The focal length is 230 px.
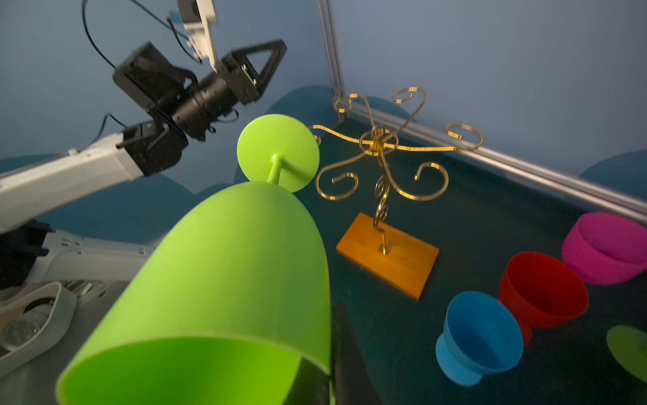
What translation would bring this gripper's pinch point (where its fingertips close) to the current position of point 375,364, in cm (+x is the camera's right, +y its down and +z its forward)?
(9.4, 25.9, 32.6)

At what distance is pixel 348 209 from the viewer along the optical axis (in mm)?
679

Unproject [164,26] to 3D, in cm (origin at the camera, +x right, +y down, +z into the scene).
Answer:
(-40.7, -37.4, 57.0)

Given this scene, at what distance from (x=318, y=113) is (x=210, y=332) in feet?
3.253

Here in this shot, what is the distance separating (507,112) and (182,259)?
0.718 m

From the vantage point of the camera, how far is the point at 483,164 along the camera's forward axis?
0.637 metres

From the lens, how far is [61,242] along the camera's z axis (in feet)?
1.194

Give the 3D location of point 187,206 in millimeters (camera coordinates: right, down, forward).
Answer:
(-491, 66, 805)

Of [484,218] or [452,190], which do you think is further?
[452,190]

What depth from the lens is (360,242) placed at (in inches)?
22.77

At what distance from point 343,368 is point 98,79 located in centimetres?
77.8

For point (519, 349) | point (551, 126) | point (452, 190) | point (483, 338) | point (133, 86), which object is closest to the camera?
point (519, 349)

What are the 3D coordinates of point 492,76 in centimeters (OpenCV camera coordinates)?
(39.9, -24.5, 54.3)

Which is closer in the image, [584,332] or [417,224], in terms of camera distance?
[584,332]

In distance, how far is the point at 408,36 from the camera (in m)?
0.646

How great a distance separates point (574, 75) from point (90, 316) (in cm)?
126.0

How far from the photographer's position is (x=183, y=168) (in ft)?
2.434

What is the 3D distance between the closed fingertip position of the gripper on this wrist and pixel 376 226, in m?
0.376

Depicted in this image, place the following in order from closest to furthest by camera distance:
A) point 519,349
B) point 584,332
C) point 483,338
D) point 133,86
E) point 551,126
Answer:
1. point 519,349
2. point 133,86
3. point 483,338
4. point 584,332
5. point 551,126

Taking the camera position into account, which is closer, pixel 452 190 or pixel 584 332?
pixel 584 332

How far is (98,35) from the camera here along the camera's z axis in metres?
0.509

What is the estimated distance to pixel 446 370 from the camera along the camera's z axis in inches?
15.49

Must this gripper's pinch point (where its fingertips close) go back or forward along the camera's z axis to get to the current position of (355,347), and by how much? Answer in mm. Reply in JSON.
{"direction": "back", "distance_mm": 25}

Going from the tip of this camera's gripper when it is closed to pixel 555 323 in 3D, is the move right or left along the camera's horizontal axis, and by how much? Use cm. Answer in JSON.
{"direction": "right", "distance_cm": 30.6}

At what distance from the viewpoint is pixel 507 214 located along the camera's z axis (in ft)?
1.844

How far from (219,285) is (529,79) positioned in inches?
26.92

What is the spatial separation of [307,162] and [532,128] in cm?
63.1
